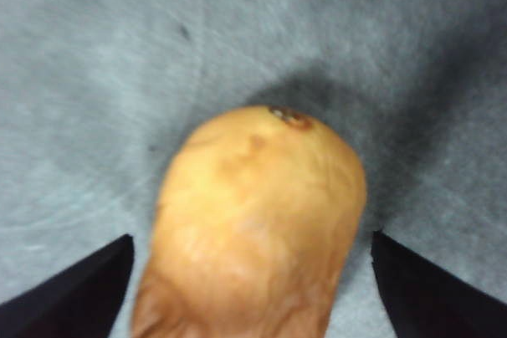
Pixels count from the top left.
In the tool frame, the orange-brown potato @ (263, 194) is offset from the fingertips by zero centimetres right, four centimetres up and four centimetres back.
